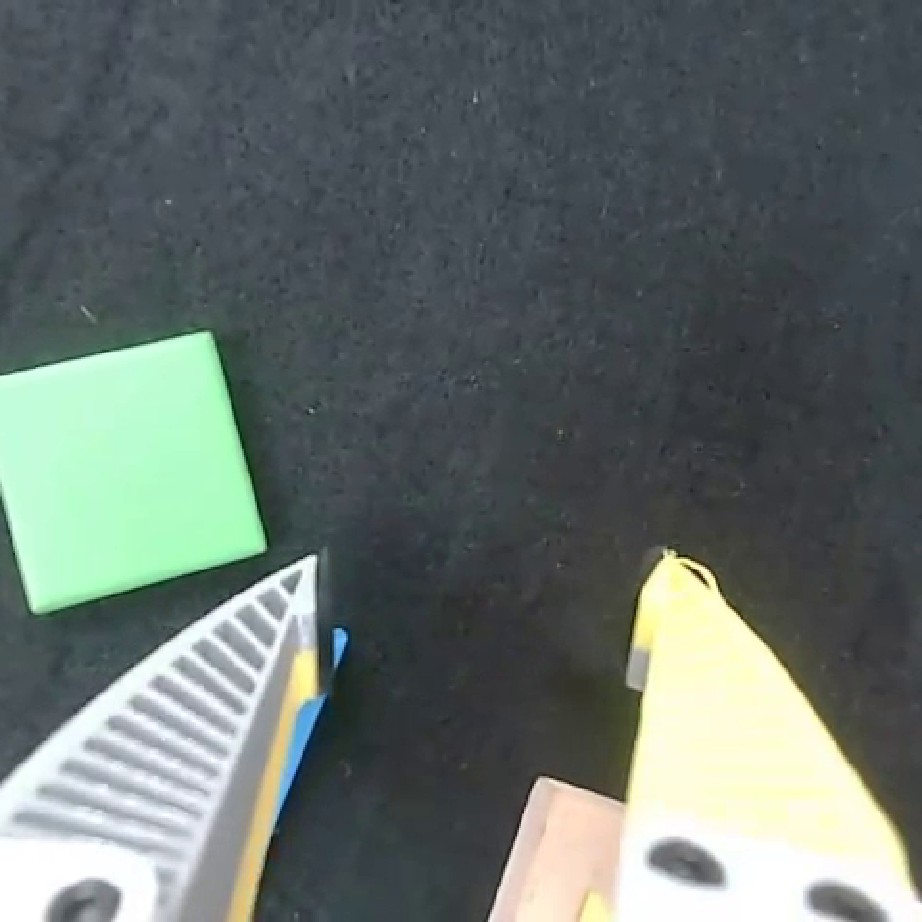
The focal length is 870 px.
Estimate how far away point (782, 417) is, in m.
0.156
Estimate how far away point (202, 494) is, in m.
0.128
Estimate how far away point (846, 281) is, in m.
0.160
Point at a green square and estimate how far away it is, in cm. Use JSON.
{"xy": [116, 450], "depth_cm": 12.6}
